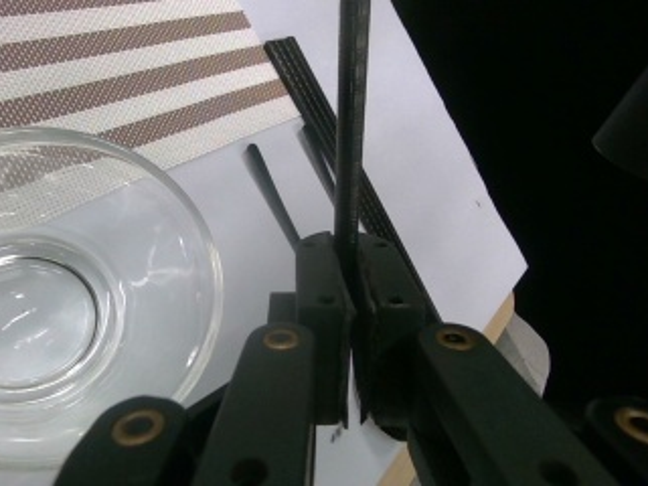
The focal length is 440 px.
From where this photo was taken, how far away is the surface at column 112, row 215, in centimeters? approx. 18.3cm
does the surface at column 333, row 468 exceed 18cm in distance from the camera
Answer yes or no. yes
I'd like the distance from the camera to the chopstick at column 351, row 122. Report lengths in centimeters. approx. 9.6cm
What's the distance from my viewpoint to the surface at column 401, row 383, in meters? approx. 0.082m
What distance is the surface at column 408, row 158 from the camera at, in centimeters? approx. 33.6cm
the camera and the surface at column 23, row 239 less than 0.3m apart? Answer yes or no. yes
